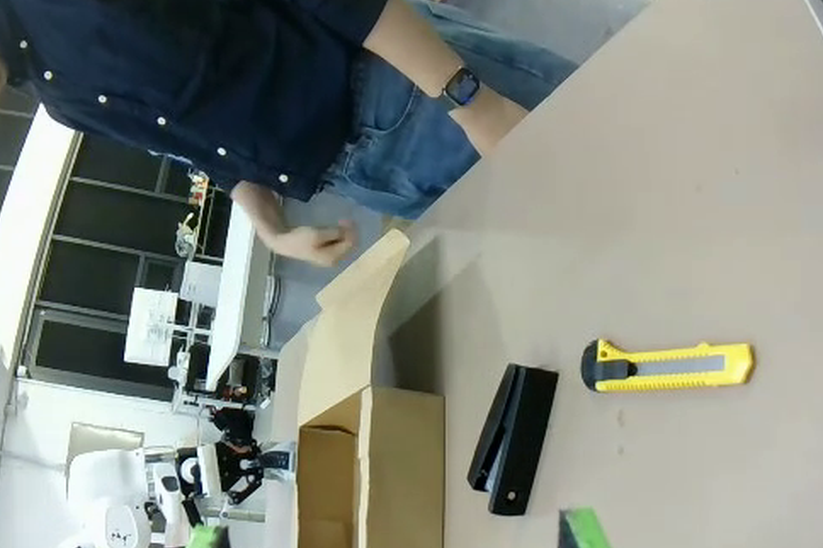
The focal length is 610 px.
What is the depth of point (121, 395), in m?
5.948
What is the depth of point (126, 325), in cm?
615.3
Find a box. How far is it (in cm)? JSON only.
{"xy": [371, 439], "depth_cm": 59.0}
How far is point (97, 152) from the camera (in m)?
6.458
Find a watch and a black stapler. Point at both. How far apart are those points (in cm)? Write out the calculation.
Watch: pixel (461, 87), depth: about 68.7 cm
Black stapler: pixel (514, 431), depth: about 46.6 cm
Gap across the image: about 38.1 cm
Depth gap = 68.7 - 46.6 = 22.1 cm
Distance = sqrt(gap across the image^2 + depth gap^2) = sqrt(38.1^2 + 22.1^2) = 44.0 cm
